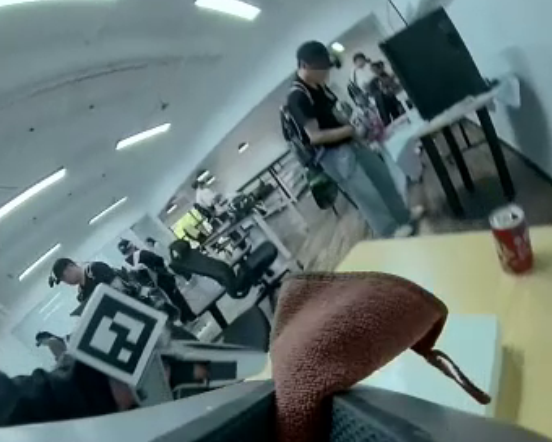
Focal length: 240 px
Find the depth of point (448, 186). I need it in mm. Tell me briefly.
Point (448, 186) lies at roughly 1481 mm from the camera.
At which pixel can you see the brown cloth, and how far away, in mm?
(345, 319), 90 mm
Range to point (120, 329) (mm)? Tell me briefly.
The estimated depth of point (120, 329) from the camera is 174 mm.
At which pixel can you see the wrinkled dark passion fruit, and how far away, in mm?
This photo doesn't show any wrinkled dark passion fruit.
